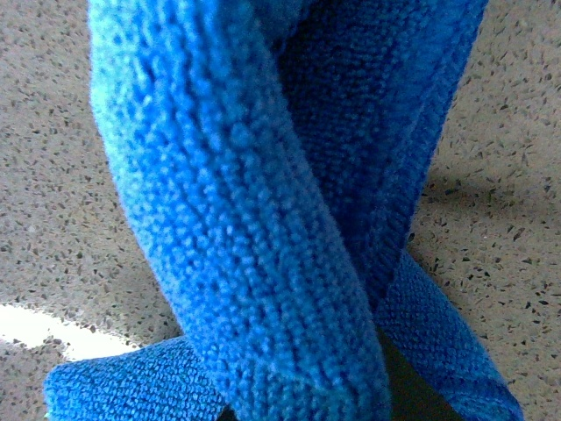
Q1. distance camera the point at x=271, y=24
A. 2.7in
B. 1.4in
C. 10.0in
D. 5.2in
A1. A

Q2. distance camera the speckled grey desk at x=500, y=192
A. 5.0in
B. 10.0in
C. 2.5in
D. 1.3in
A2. A

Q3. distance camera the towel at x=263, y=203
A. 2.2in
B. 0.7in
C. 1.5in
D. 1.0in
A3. A

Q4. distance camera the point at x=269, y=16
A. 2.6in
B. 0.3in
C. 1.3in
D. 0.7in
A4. A

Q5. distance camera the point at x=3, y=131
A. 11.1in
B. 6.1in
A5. B

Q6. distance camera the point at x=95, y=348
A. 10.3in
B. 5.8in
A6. B

